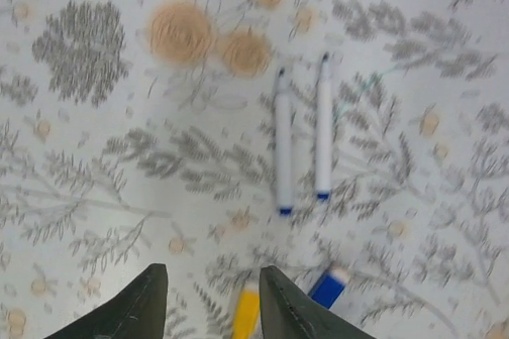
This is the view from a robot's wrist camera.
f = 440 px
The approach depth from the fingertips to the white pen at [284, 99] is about 6 inches.
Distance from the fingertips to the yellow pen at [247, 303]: 5 inches.
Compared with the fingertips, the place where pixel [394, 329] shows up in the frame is lower.
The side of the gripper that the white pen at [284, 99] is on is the right.
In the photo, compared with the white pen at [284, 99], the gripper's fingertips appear lower.
